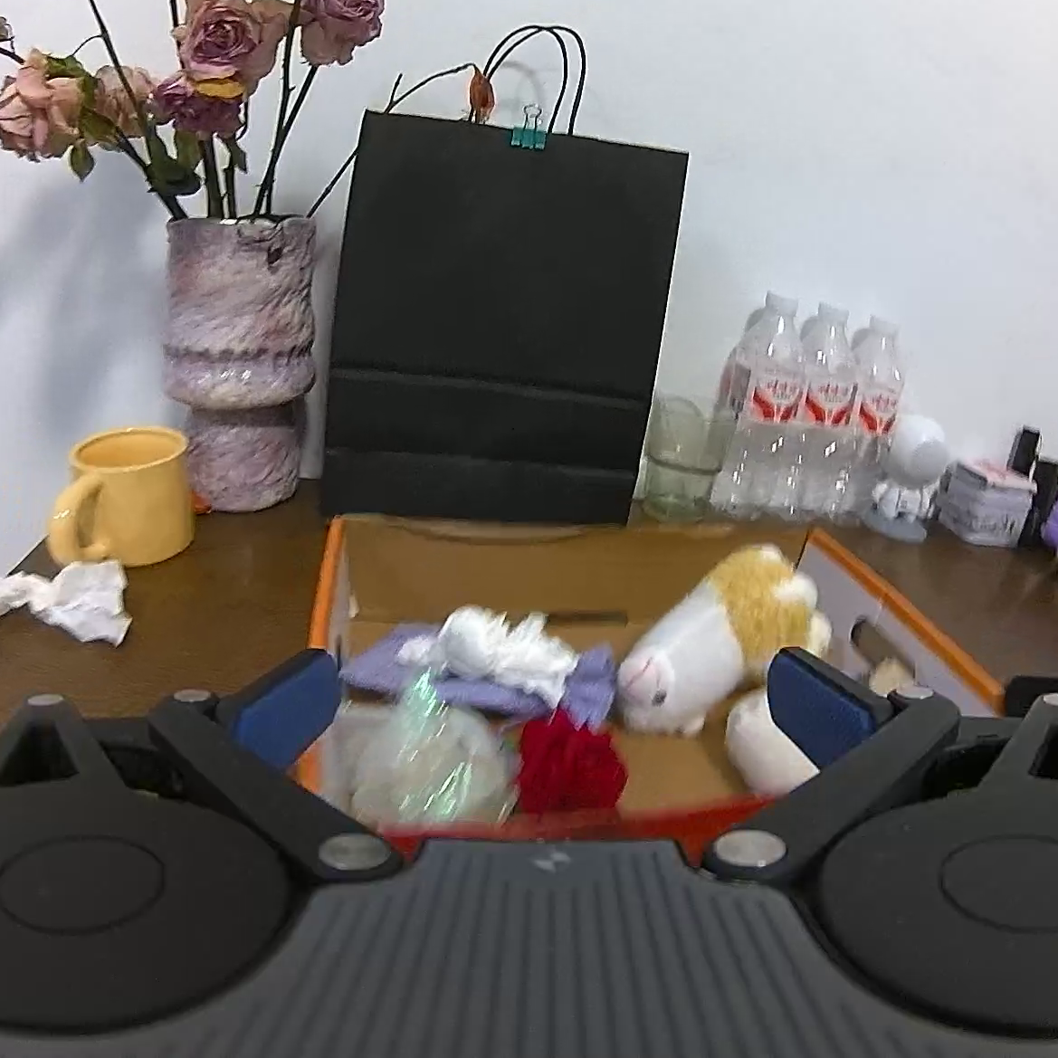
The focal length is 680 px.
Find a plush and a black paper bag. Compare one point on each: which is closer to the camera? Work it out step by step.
Plush: at (750, 606), depth ≈ 33.1 cm
Black paper bag: at (504, 280), depth ≈ 49.6 cm
Depths: 33.1 < 49.6
Closer: plush
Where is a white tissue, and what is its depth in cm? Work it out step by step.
Pixel: (474, 643)
Opposite edges: (440, 629), (573, 668)
Size in the image = √((573 - 440)² + (668 - 629)²) = 139 px
Actual size ≈ 6.9 cm
Depth = focal length · actual size / size in the image = 680 · 6.9 / 139 = 33.8 cm
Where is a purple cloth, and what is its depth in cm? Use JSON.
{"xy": [378, 671], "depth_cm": 33.1}
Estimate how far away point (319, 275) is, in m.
0.551
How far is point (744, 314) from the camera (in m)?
0.646
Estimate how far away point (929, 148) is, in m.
0.597
